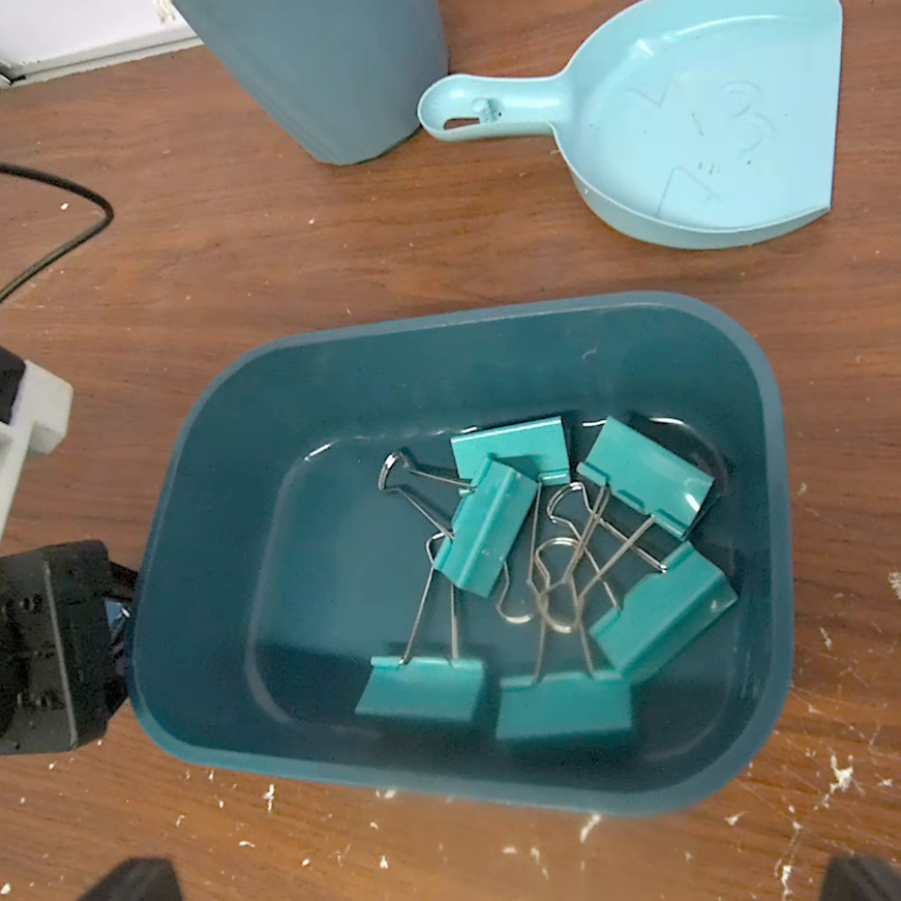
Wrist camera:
Q: If a pointer moved straight across the picture from right to left, would it pass the teal clip at x=532, y=445 before the light blue dustpan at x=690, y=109?
A: no
Q: Once the image is turned upside down by a half-turn rotation, is the teal clip at x=532, y=445 on the right or left of the light blue dustpan?
A: right
Q: If you slide a sheet of paper up over the printed photo from its bottom edge, which of the teal clip at x=532, y=445 or the blue clip at x=669, y=609 gets hidden first?
A: the blue clip
Q: With pixel x increasing to the right, is the blue clip at x=669, y=609's x-coordinate minus the image centre's x positive or negative?
A: positive
Q: If you read the image row by row starting at the top edge, which of the teal clip at x=532, y=445 or the light blue dustpan comes up first?
A: the light blue dustpan
Q: A scanner reads this picture one horizontal line at a time, beginning with the top line. Which of the blue clip at x=669, y=609 or the light blue dustpan does it reach first?
A: the light blue dustpan
